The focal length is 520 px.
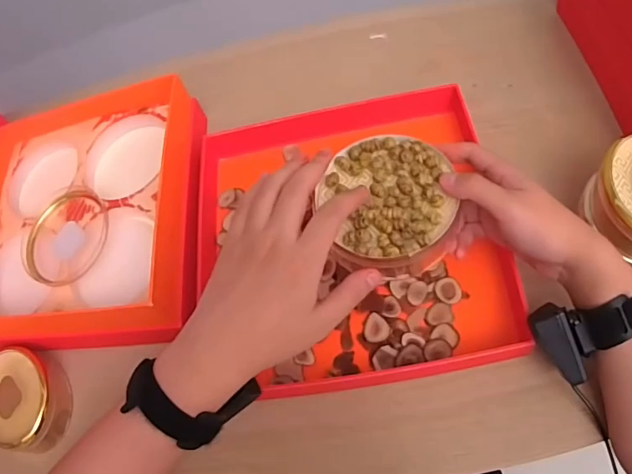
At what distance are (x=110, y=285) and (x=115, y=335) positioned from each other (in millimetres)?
76

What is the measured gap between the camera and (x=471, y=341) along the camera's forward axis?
1.441 ft

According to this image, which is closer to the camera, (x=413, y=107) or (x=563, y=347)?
(x=563, y=347)

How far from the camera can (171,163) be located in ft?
1.660

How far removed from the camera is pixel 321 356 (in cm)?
47.0

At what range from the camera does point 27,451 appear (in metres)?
0.459

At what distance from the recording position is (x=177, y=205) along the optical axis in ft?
1.645

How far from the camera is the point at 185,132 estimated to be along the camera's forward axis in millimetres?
547

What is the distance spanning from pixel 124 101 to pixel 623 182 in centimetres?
55.1

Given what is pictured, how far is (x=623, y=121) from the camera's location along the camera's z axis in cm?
49.2

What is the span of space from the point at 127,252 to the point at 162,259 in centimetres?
7.8

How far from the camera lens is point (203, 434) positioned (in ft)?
1.092

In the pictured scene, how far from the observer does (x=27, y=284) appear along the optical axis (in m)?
0.520

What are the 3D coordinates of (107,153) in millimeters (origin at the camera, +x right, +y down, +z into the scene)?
(-258, -98, 590)

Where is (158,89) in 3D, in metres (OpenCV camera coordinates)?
(-0.185, -0.169, 0.561)

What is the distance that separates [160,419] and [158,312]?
14.2 cm

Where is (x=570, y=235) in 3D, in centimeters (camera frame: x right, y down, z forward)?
(18.6, 0.2, 34.4)

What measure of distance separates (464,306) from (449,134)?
20.9 centimetres

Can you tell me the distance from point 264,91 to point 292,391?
0.396 meters
